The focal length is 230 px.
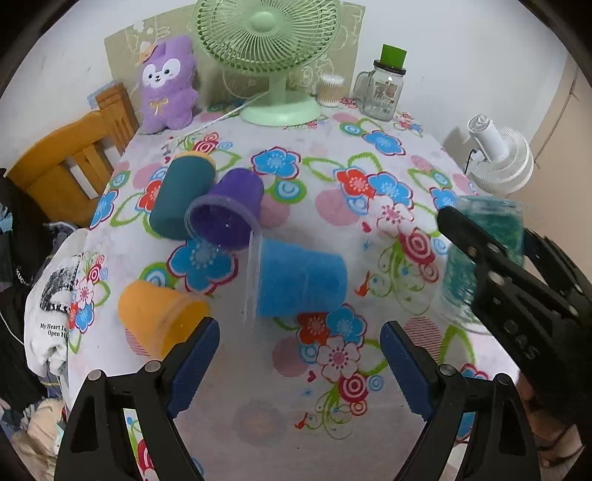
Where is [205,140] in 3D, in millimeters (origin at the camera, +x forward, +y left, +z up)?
(362, 175, 222)

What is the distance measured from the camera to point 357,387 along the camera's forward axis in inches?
7.25

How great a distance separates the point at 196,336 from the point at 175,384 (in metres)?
0.030

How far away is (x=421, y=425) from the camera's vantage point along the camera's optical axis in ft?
0.527

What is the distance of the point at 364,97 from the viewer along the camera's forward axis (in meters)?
0.411

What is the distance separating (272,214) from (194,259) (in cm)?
10.9

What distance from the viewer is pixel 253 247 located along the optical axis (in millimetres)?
169

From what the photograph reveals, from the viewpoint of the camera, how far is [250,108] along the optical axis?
0.390m

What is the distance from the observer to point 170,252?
24.3 cm

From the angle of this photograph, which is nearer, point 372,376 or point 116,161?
point 372,376

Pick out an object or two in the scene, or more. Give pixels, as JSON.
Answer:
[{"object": "wooden chair", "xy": [63, 170]}]

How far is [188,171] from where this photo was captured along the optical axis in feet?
0.771

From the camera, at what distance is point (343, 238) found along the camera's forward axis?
26.4 cm

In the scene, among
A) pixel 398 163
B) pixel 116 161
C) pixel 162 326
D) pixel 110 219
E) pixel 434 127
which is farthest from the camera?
pixel 434 127

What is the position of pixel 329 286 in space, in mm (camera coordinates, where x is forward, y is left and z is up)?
(182, -25, -24)

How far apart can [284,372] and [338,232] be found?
0.167 metres

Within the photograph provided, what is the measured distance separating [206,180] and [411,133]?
459 mm

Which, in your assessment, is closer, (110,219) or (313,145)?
(110,219)
